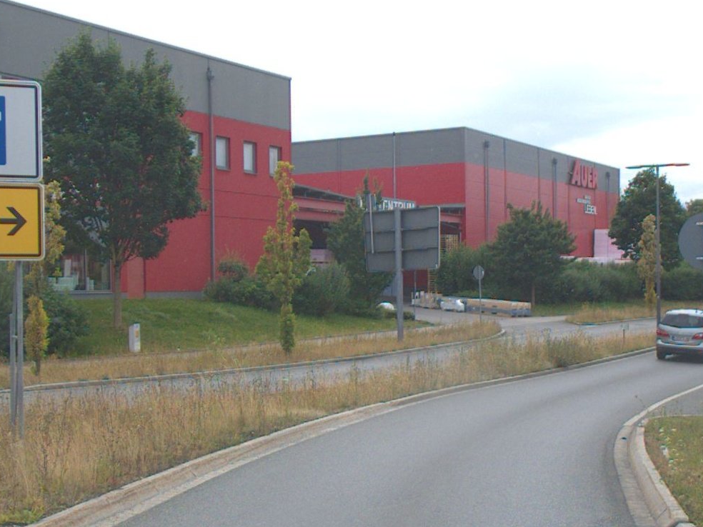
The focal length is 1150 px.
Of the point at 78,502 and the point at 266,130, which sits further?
the point at 266,130

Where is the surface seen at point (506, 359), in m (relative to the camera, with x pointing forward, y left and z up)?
(29.98, -4.03, -2.39)

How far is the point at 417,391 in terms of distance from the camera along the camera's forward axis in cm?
2334

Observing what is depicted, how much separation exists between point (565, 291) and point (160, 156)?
4115 centimetres

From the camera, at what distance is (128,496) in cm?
953

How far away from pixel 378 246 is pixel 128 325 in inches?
420

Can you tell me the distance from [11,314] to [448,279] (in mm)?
44984

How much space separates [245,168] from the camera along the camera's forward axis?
57124 mm

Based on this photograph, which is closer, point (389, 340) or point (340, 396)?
point (340, 396)

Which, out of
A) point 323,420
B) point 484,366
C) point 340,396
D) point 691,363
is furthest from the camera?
point 691,363

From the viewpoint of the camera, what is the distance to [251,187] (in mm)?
57555

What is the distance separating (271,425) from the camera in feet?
50.9

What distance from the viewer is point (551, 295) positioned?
246 feet

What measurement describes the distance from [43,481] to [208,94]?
4672cm

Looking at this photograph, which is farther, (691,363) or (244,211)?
(244,211)

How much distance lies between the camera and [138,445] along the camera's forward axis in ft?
37.5

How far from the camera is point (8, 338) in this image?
31.8 m

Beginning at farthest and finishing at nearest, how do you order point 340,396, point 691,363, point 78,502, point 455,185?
point 455,185 → point 691,363 → point 340,396 → point 78,502

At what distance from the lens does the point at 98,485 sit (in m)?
9.57

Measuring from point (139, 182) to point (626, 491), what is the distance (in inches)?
1237

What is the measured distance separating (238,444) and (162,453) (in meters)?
1.76

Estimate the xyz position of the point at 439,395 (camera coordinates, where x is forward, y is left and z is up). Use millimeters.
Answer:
(23035, -1767, -2513)

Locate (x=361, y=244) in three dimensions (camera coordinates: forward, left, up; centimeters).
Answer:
(5572, -49, 88)
